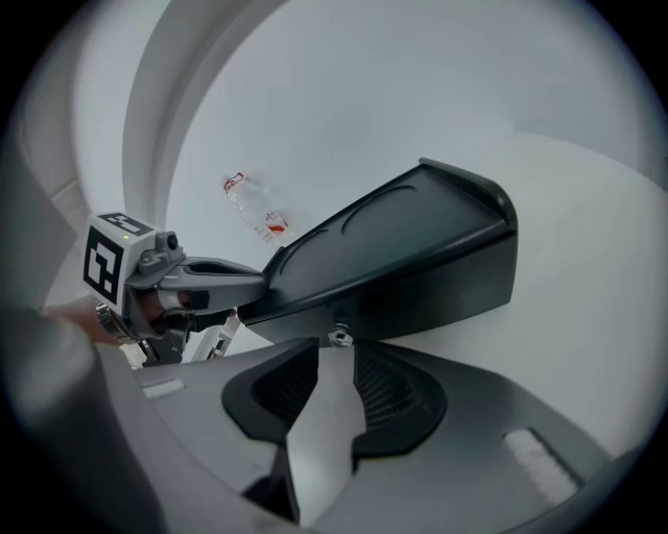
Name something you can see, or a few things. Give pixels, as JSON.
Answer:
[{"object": "small metal drawer knob", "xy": [339, 335]}]

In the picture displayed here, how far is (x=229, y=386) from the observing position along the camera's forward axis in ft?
0.146

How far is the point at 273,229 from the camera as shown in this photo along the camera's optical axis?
1.409 feet

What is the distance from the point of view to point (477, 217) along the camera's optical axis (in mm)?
63

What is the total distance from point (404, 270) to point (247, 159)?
0.504 meters

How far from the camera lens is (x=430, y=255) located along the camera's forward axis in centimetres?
7.2

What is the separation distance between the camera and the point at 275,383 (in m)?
0.062

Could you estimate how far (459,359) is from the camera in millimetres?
80

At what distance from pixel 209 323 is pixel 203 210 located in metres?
0.579

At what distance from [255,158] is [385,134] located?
13.56 inches

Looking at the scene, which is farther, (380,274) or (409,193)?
(409,193)

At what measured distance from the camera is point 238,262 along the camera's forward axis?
674 mm

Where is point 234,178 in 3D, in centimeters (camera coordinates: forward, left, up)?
(37.9, 29.4, 25.0)

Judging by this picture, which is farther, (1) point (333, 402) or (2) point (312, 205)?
(2) point (312, 205)

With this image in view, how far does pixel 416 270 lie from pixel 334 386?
0.408 feet

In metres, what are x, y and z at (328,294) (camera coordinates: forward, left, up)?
(0.102, 0.005, -0.020)

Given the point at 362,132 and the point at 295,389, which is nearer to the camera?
the point at 295,389

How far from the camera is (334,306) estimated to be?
0.353 feet
